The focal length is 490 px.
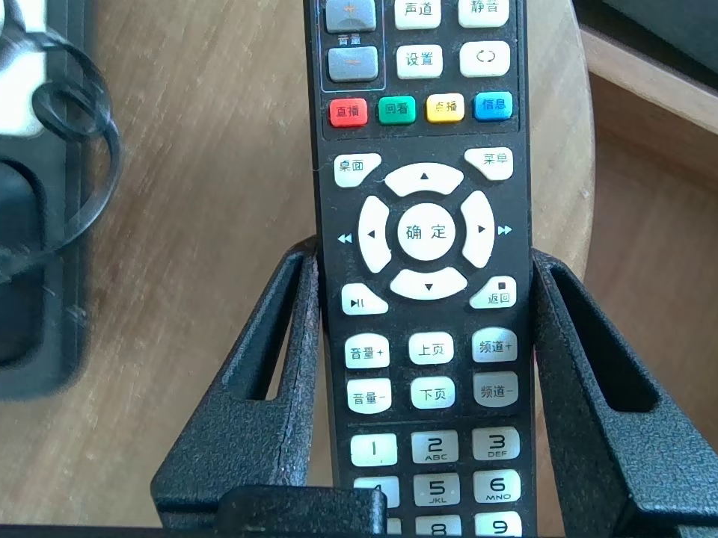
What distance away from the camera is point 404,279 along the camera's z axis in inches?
4.27

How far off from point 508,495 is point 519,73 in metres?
0.10

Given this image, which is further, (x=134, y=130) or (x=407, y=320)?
(x=134, y=130)

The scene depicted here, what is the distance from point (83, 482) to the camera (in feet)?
0.60

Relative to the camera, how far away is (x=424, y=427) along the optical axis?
110 millimetres

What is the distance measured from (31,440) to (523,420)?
0.18 m

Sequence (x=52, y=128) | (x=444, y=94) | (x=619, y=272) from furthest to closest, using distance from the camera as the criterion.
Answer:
1. (x=619, y=272)
2. (x=52, y=128)
3. (x=444, y=94)

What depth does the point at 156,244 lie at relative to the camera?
0.18 m

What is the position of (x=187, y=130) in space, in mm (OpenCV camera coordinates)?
(-61, -49, 176)

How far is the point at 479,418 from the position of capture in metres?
0.11

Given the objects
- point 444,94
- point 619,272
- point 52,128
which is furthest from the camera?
point 619,272

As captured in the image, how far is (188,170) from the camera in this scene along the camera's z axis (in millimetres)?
178

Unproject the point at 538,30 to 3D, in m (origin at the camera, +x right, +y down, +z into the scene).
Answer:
(0.056, -0.075, 0.150)

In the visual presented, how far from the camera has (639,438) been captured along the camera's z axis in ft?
0.23

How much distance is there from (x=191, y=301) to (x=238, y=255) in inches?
0.95

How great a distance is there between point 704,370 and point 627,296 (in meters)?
0.07

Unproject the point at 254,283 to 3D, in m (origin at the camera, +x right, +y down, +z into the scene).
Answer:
(-0.038, 0.005, 0.180)

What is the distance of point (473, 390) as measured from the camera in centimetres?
10.9

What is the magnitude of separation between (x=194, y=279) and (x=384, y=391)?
9.9 centimetres

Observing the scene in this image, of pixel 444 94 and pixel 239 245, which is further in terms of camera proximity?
pixel 239 245

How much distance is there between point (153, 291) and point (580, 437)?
0.500 ft

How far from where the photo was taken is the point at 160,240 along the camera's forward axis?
7.06 inches

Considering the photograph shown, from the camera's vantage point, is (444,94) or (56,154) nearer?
(444,94)
